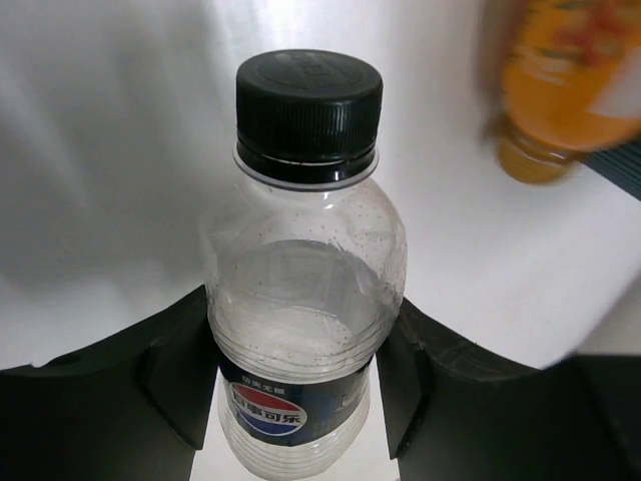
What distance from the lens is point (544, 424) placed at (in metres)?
0.04

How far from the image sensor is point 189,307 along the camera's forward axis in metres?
0.11

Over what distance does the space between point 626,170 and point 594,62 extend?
102 mm

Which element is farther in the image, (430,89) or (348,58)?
(430,89)

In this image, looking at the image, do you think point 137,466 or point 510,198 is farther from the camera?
point 510,198

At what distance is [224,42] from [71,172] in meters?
0.06

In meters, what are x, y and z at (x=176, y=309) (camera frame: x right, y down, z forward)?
(-0.038, 0.018, 0.109)

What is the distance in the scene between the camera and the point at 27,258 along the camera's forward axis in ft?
0.44

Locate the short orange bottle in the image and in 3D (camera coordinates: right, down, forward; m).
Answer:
(566,90), at (0.090, -0.055, 0.138)

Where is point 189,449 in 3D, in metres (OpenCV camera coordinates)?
(-0.033, 0.055, 0.105)

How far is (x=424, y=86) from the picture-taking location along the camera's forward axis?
0.543ft

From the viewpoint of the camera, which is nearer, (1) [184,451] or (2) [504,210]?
(1) [184,451]

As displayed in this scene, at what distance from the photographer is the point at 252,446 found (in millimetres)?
117

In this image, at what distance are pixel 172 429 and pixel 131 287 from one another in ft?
0.28

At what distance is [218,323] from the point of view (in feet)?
0.32

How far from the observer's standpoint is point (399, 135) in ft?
0.58

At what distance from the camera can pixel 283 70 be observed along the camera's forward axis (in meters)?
0.08

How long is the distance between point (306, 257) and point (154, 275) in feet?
0.34
